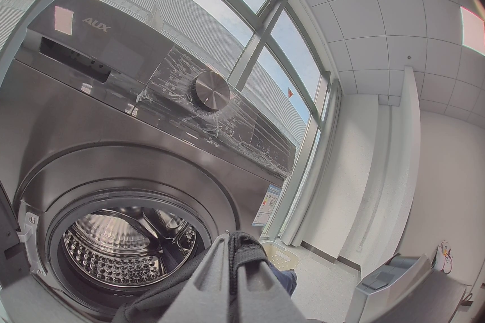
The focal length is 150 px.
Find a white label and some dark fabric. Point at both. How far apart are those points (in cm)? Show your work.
White label: at (273, 191), depth: about 35.4 cm
Dark fabric: at (247, 250), depth: about 7.3 cm
Gap across the image: about 10.5 cm
Depth gap = 35.4 - 7.3 = 28.1 cm
Straight-line distance = sqrt(gap across the image^2 + depth gap^2) = sqrt(10.5^2 + 28.1^2) = 30.0 cm
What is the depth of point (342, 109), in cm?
220.6
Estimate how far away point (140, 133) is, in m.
0.16
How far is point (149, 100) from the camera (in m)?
0.16
